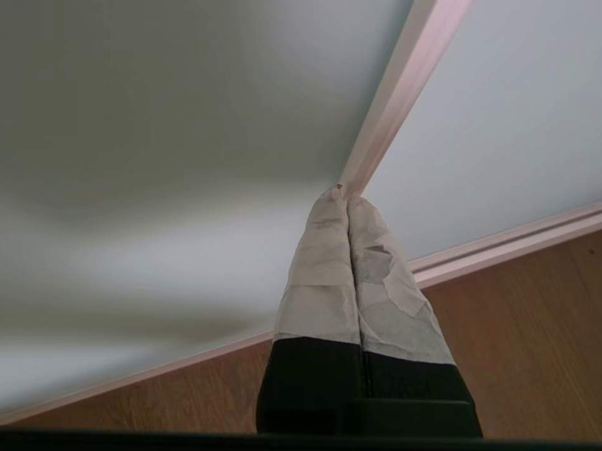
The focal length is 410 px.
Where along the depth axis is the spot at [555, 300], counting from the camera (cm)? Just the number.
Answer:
91.6
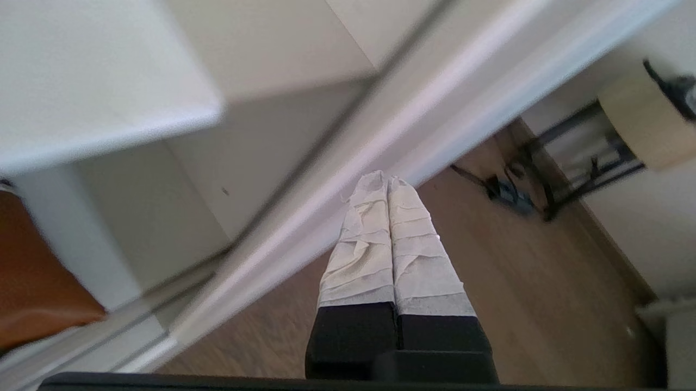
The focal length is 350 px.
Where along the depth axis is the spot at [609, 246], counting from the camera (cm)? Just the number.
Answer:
189.7
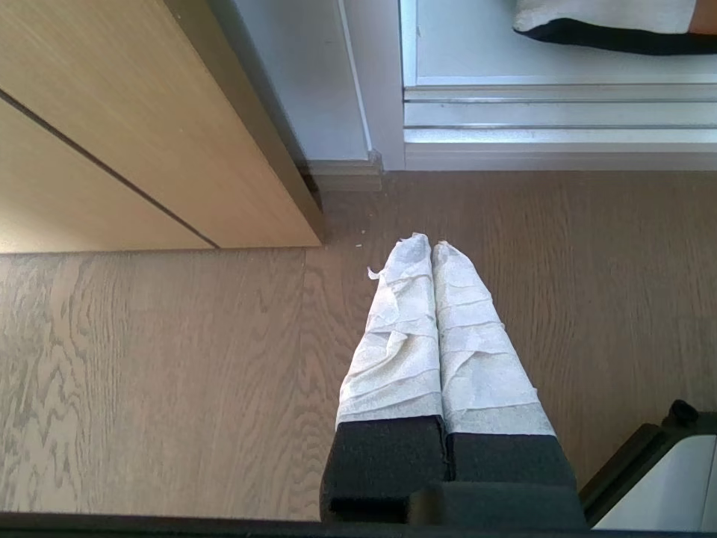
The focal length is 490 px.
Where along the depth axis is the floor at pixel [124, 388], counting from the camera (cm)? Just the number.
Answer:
73.1
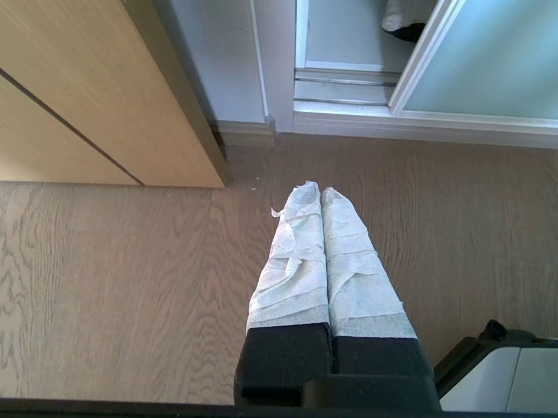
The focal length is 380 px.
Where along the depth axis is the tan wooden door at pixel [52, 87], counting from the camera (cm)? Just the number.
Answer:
38.6
